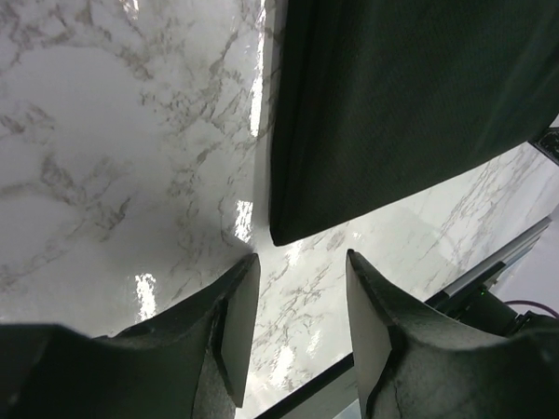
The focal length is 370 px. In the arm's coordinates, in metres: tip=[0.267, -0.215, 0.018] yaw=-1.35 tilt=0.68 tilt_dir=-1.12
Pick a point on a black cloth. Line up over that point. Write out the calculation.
Black cloth: at (411, 87)
Spot straight below the gripper: (280, 242)
Error right in the image ~ 0.049 m
Error up in the image ~ 0.061 m
Image right, in the arm's axes = (cos(yaw), sin(yaw)) = (cos(-1.35), sin(-1.35)) = (0.219, -0.976)
Image up, in the arm's axes = (-sin(yaw), cos(yaw)) = (0.976, 0.219)
Move = error right * image right + error up * image up = 0.049 * (0.219, -0.976) + 0.061 * (0.976, 0.219) = (0.070, -0.034) m
Target = tip + move = (0.267, -0.215) + (0.070, -0.034) = (0.337, -0.249) m
Length of the move = sqrt(0.070**2 + (-0.034)**2) = 0.078 m
Lined up to begin with (within 0.02 m)? 0.078 >= 0.02, so no
